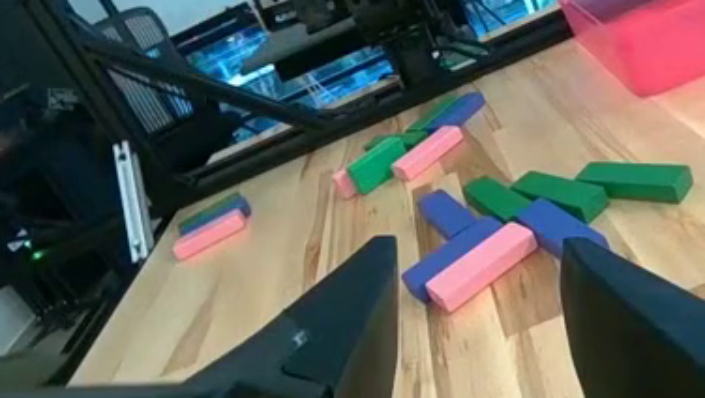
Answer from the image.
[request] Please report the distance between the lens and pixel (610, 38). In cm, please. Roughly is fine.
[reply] 48 cm
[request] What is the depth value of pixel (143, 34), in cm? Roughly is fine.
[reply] 291 cm
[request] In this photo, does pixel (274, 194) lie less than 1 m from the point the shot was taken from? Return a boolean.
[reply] true
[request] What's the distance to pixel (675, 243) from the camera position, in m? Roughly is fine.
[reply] 0.33 m
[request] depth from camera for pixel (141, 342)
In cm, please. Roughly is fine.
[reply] 55 cm
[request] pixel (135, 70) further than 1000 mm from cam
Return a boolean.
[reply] false
